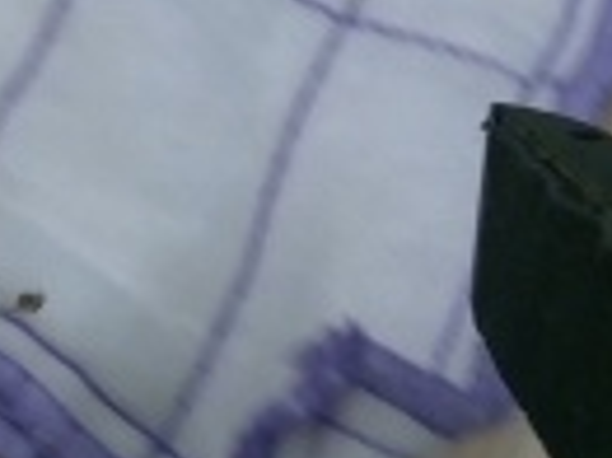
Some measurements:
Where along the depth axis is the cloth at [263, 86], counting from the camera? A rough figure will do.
175 mm.

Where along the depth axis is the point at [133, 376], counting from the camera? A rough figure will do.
147 mm.

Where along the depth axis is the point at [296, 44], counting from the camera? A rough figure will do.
181 mm.

